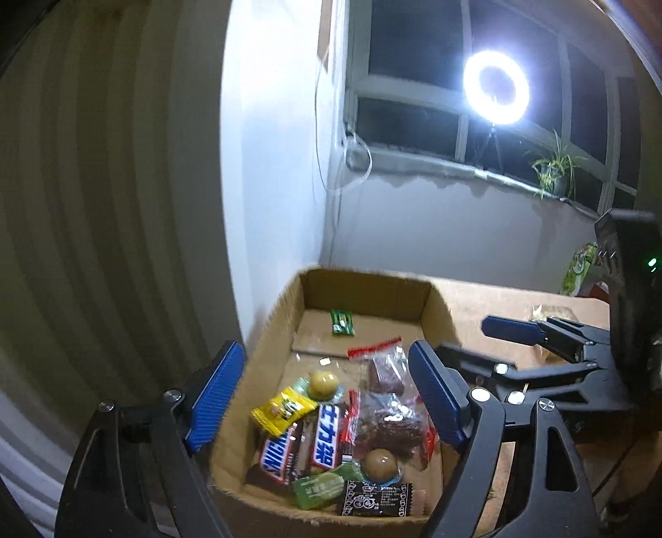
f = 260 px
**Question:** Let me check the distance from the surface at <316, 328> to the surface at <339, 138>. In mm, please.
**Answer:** 737

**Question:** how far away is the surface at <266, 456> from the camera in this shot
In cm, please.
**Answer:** 14.1

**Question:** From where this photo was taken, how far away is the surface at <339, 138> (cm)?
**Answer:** 79.3

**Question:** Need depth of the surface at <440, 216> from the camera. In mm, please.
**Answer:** 768

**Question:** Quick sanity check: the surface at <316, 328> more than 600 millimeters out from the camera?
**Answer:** no

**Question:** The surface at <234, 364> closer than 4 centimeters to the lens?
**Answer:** no

